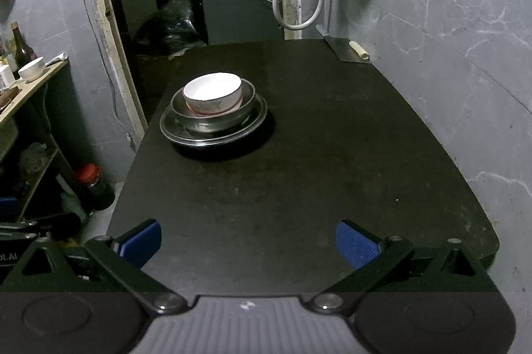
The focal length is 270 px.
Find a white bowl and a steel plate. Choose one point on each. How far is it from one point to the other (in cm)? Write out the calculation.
White bowl: pixel (214, 94), depth ≈ 37.2 cm
Steel plate: pixel (171, 127), depth ≈ 39.6 cm
Difference across the image ≈ 8.0 cm
Depth difference = 39.6 − 37.2 = 2.4 cm
Total distance = √(difference across the image² + depth difference²) = √(8.0² + 2.4²) = 8.4 cm
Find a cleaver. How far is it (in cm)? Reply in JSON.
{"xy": [350, 49], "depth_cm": 65.9}
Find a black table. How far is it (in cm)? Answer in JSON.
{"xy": [301, 188], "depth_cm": 32.9}
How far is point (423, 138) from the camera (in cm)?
37.8
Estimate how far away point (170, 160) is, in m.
0.389
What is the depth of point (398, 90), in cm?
49.7
